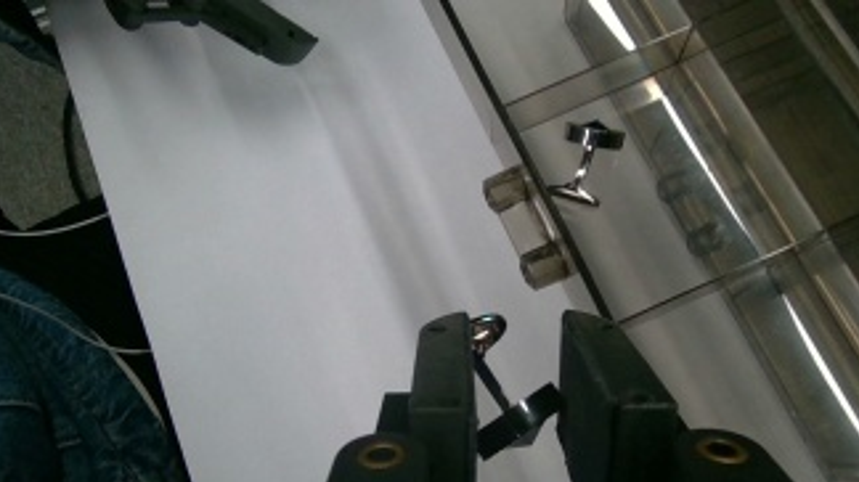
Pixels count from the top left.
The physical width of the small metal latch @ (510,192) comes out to 12 millimetres.
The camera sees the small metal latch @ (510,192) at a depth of 161 millimetres.
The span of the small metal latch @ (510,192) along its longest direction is 35 millimetres.
